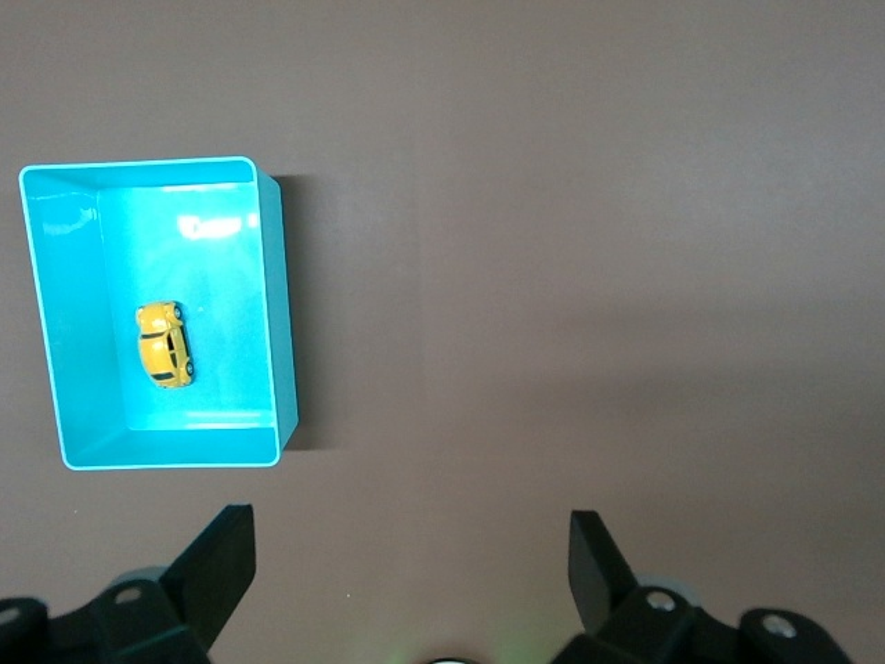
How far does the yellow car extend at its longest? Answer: It's 3.9 in long.
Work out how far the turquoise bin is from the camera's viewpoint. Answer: Maybe 25.1 in.
